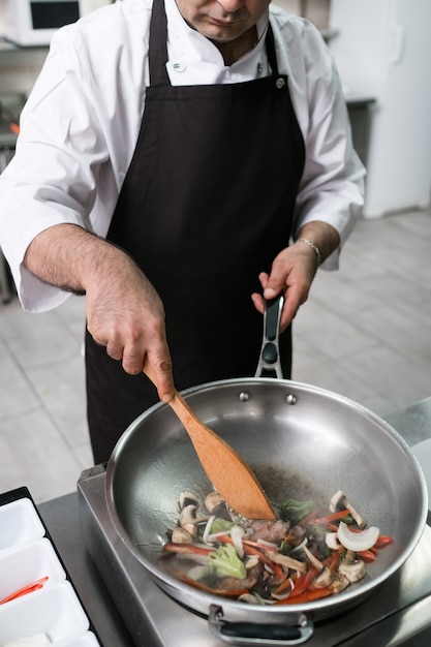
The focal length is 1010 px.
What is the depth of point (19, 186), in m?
1.330
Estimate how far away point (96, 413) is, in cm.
170.3
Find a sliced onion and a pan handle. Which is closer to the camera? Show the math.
Sliced onion: pixel (358, 537), depth ≈ 109.7 cm
Pan handle: pixel (259, 630), depth ≈ 95.1 cm
Depths: 95.1 < 109.7
Closer to the camera: pan handle
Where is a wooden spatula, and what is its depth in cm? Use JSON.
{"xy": [221, 462], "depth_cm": 115.4}
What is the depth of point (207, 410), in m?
1.275
